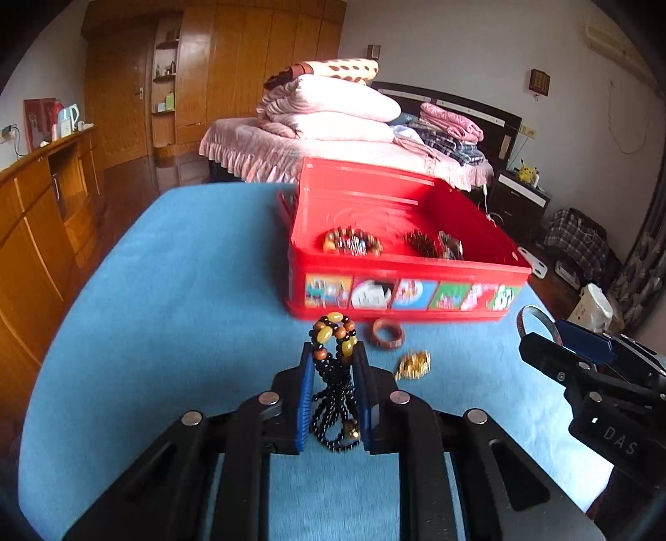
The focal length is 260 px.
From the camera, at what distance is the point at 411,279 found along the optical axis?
180 mm

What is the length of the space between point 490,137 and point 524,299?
7.732 feet

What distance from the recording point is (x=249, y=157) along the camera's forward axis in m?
1.174

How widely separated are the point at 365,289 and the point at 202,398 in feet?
0.449

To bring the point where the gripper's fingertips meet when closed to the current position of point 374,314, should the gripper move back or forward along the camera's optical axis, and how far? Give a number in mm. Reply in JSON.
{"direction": "forward", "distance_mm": 72}

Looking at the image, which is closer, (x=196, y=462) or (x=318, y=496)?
(x=196, y=462)

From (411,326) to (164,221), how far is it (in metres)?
0.336

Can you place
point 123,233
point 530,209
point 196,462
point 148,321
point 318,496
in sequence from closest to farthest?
point 196,462, point 318,496, point 148,321, point 123,233, point 530,209

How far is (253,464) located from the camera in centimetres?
4.6

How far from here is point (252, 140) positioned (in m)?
1.153

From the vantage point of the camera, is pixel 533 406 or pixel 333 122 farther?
pixel 333 122

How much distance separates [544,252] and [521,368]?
2.157 metres

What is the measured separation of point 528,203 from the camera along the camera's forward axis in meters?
1.494

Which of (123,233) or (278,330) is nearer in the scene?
(278,330)

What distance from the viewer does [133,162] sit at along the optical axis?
7.625 feet

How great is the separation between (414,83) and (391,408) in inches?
125.89

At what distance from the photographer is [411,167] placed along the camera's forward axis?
1.150 metres

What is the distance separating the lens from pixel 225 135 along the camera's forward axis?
1.425 metres

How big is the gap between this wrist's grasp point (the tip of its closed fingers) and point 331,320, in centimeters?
2.2

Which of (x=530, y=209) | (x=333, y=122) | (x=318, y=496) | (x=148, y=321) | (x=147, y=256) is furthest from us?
(x=530, y=209)

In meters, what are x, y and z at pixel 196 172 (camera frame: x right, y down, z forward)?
(-1.351, -1.098, 2.090)

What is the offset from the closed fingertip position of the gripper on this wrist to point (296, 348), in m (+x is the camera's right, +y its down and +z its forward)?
(-0.027, 0.013, 0.051)

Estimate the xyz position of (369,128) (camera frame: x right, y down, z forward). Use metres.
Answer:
(0.181, -0.785, 1.123)

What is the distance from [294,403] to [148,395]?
133mm

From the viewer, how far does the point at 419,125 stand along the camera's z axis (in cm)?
154.6

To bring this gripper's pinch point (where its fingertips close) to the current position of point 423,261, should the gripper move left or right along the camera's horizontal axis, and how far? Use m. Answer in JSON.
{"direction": "right", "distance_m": 0.063}

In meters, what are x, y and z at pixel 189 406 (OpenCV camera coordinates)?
(-0.093, 0.079, 0.133)
